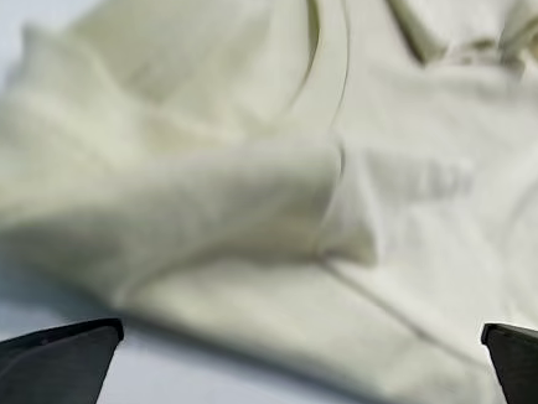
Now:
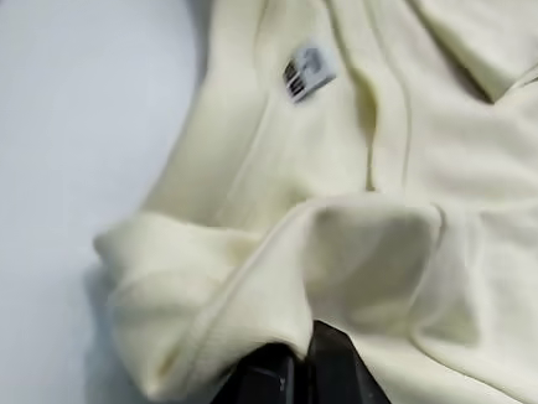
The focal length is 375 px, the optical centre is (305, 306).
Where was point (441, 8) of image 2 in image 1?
out of view
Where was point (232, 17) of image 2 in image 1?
out of view
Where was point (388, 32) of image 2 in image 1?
out of view
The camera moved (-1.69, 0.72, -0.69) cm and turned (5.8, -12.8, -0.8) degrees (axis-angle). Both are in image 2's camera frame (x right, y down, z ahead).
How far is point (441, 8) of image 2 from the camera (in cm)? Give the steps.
In image 1: out of view, so can't triangulate
Depth: about 15.8 cm
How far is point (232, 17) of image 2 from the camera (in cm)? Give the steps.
In image 1: out of view, so can't triangulate
Depth: about 12.4 cm
